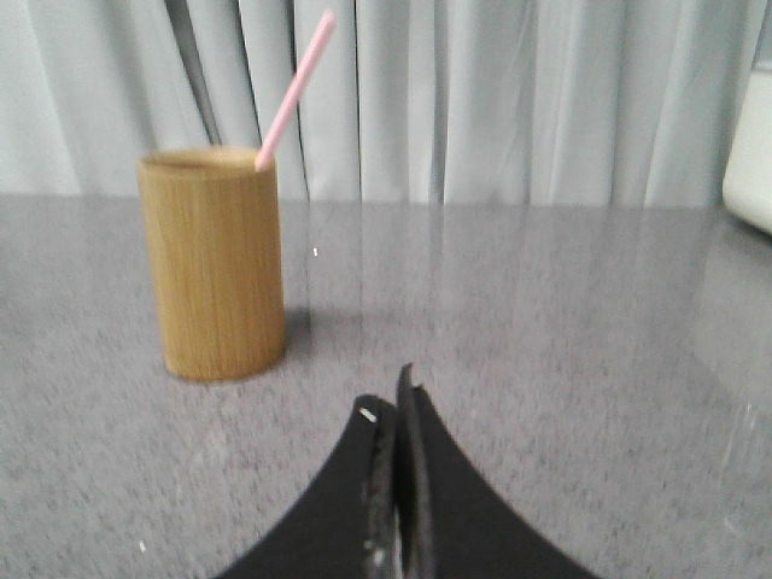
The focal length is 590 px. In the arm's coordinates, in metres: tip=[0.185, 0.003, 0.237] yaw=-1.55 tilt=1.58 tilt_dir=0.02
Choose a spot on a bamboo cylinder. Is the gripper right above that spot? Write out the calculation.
Bamboo cylinder: pixel (210, 208)
Where the gripper would land: below the image
Gap right in the image ≈ -0.102 m
Gap up in the image ≈ 0.232 m
Image right, in the arm's axes = (cos(yaw), sin(yaw)) = (cos(-1.55), sin(-1.55)) = (0.021, -1.000)
Image up, in the arm's axes = (-sin(yaw), cos(yaw)) = (1.000, 0.021)
Move = gap right × image right + gap up × image up = -0.102 × (0.021, -1.000) + 0.232 × (1.000, 0.021) = (0.230, 0.107) m
New position = tip + move = (0.185, 0.003) + (0.230, 0.107) = (0.415, 0.110) m
Length of the move = √(0.230² + 0.107²) = 0.254 m
Lined up (within 0.02 m)? 0.254 ≥ 0.02, so no
